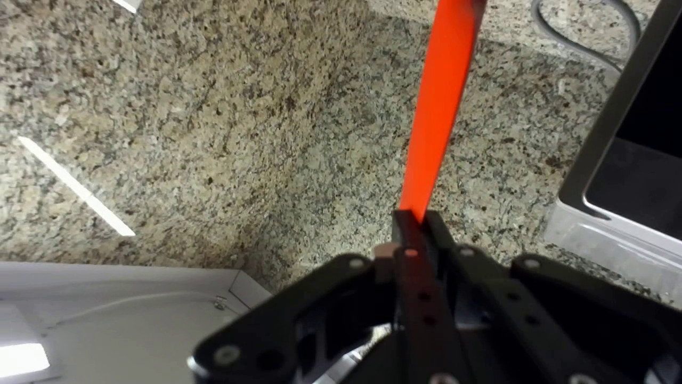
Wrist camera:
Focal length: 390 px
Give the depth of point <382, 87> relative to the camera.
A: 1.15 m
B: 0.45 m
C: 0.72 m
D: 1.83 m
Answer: C
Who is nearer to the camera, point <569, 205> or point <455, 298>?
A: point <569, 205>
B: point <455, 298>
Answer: B
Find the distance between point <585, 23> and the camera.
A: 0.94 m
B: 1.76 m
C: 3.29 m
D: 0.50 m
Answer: D
